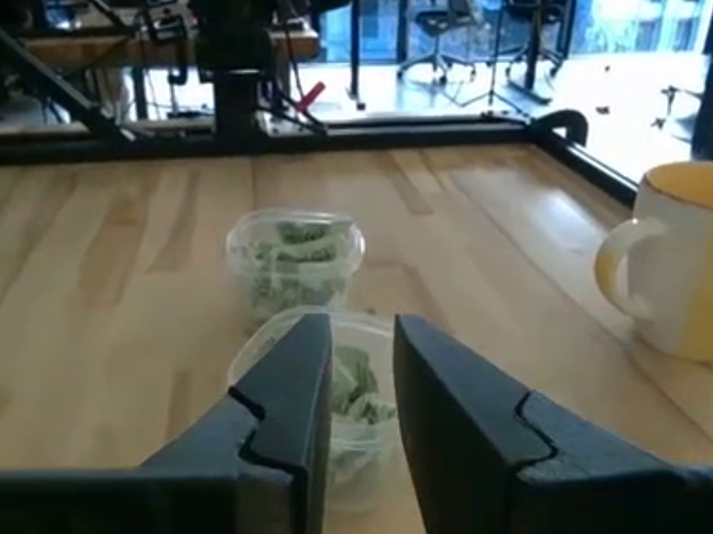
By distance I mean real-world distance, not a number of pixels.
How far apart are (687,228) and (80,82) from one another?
1612 mm

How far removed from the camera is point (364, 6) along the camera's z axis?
4370 mm

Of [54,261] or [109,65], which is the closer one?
[54,261]

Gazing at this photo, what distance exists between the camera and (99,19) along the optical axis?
5.723 feet

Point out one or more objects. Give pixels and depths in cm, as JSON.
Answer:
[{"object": "bins", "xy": [295, 261], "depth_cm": 39.2}]

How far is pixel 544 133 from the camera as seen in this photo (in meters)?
0.77

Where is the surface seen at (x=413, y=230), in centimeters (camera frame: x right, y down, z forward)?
(4.9, -3.2, 54.9)

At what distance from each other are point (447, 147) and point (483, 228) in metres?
0.24

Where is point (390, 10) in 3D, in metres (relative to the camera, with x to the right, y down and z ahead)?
(0.243, -1.848, 4.409)

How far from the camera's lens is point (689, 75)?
4532mm

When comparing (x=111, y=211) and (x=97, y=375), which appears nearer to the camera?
(x=97, y=375)

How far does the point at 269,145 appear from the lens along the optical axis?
0.73 meters

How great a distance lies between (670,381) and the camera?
0.37m

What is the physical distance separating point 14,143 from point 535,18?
4.41 m

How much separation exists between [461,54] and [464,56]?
0.03 m

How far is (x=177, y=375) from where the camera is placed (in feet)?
1.19

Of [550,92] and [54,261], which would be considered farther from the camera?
[550,92]

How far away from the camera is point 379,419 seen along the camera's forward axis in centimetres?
28.6
